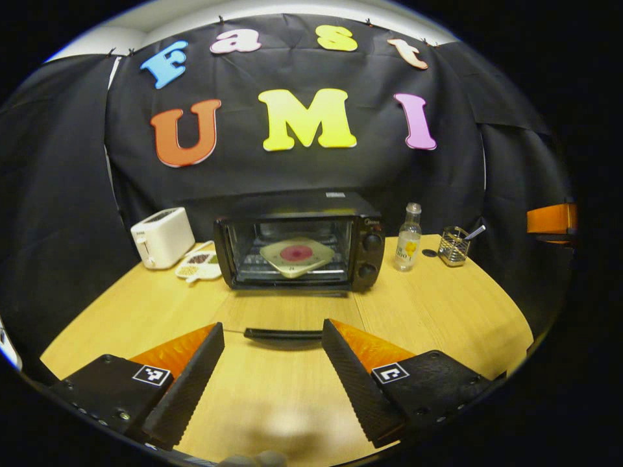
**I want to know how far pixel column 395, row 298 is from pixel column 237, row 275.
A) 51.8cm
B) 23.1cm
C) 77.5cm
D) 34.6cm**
D) 34.6cm

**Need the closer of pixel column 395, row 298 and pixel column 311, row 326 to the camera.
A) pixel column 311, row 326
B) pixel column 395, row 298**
A) pixel column 311, row 326

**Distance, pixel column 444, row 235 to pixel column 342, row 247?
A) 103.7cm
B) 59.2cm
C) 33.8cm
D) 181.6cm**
C) 33.8cm

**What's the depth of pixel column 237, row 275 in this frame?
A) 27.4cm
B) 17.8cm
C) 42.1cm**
C) 42.1cm

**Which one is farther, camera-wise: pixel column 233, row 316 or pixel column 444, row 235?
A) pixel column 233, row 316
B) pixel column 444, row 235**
B) pixel column 444, row 235

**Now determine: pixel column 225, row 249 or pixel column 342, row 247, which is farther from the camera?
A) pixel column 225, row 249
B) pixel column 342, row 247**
B) pixel column 342, row 247

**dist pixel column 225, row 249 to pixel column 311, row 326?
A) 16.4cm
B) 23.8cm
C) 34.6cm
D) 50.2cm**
B) 23.8cm

